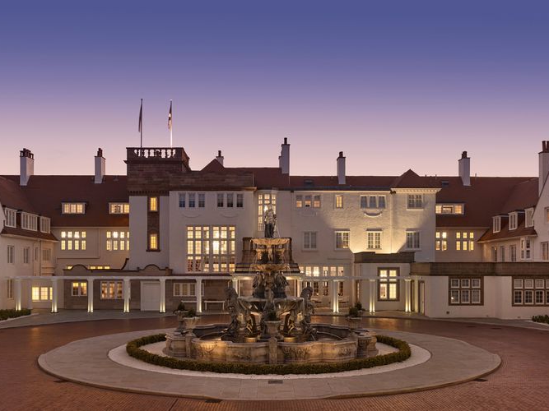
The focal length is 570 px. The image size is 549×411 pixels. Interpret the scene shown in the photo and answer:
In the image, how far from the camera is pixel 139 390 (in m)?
18.1

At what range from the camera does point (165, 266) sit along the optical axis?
52.6 meters

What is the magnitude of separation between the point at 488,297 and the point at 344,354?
2345 centimetres

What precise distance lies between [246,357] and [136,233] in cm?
3319

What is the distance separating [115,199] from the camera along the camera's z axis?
58267 mm

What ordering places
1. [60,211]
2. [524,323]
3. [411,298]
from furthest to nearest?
[60,211]
[411,298]
[524,323]

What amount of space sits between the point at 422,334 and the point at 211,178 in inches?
1009

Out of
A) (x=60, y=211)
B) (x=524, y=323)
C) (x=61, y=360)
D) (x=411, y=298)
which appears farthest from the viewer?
(x=60, y=211)

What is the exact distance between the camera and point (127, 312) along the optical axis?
153 ft

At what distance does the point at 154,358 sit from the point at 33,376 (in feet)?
14.6

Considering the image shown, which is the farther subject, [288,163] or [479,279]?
[288,163]

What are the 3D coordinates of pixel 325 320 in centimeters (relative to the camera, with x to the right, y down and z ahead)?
(369, 832, 4112)

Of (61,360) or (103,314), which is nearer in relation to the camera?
(61,360)

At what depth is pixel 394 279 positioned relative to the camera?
48.3 m

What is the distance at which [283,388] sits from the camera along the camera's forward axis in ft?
61.2

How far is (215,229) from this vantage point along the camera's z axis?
168 feet

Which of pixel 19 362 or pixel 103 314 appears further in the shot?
pixel 103 314

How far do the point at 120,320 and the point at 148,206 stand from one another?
14445mm

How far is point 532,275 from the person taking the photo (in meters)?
41.8

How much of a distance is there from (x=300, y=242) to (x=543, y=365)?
103ft

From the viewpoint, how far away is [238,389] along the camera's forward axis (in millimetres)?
18508

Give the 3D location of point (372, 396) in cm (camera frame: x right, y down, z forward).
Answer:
(307, 600, 1779)

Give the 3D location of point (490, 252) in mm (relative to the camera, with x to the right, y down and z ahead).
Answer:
(21439, 4690, 56332)
